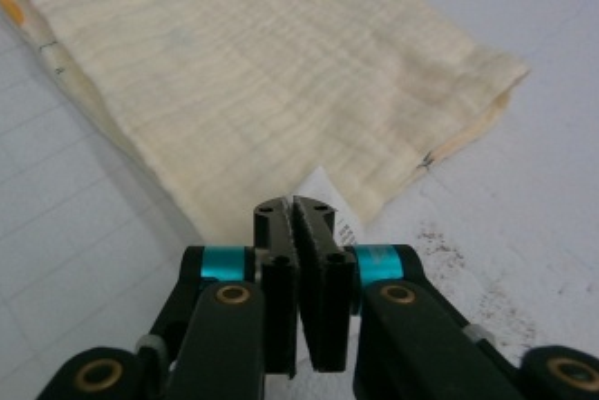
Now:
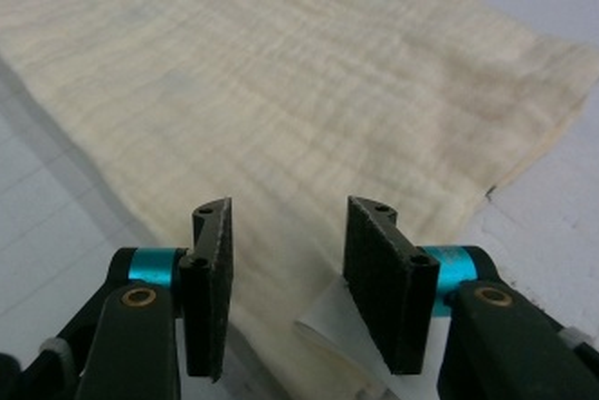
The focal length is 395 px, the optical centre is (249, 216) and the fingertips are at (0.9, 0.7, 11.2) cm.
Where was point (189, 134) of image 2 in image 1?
[183, 83]
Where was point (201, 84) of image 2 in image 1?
[201, 44]
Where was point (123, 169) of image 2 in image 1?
[125, 100]
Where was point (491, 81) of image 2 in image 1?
[436, 76]
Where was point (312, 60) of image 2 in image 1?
[296, 40]
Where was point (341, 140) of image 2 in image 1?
[311, 105]
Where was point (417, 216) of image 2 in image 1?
[364, 168]
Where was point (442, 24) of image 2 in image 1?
[405, 26]
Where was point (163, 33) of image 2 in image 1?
out of view
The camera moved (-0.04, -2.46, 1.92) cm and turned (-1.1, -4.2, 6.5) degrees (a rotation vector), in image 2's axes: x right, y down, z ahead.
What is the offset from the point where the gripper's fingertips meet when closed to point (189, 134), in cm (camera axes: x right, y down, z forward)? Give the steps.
Match in image 1: (183, 83)
Lens distortion: small
Corrected for the turn = (183, 83) rotated by (1.1, 4.2, -6.5) degrees = (197, 83)
Parallax in y = 83 − 134 = -51 px
Pixels from centre = 83 − 216 = -133 px
Depth = (focal length × move down − pixels from centre × move ahead) ÷ parallax = (395 × (-2.46) − (-133) × 1.92) ÷ (-51) = (-971.7 − (-255.36)) ÷ (-51) = -716.34 ÷ (-51) = 14.0 cm
Right of the camera = (x − centre x) × depth ÷ focal length = (189 − 249) × 14.0 ÷ 395 = -2.1 cm
Down from the camera = (y − centre y) × depth ÷ focal length = (134 − 216) × 14.0 ÷ 395 = -2.9 cm
From the fingertips = (right, down, depth) − fingertips = (-2.1, -2.9, 14.0) − (0.9, 0.7, 11.2) = (-3.0, -3.6, 2.8) cm
Between the fingers? no
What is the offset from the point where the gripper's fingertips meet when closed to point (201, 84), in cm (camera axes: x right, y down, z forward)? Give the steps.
Match in image 1: (201, 44)
Lens distortion: small
Corrected for the turn = (201, 44) rotated by (1.1, 4.2, -6.5) degrees = (210, 41)
Parallax in y = 41 − 84 = -43 px
Pixels from centre = 41 − 216 = -175 px
Depth = (focal length × move down − pixels from centre × move ahead) ÷ parallax = (395 × (-2.46) − (-175) × 1.92) ÷ (-43) = (-971.7 − (-336)) ÷ (-43) = -635.7 ÷ (-43) = 14.8 cm
Right of the camera = (x − centre x) × depth ÷ focal length = (201 − 249) × 14.8 ÷ 395 = -1.8 cm
Down from the camera = (y − centre y) × depth ÷ focal length = (84 − 216) × 14.8 ÷ 395 = -4.9 cm
From the fingertips = (right, down, depth) − fingertips = (-1.8, -4.9, 14.8) − (0.9, 0.7, 11.2) = (-2.7, -5.6, 3.6) cm
Between the fingers? no
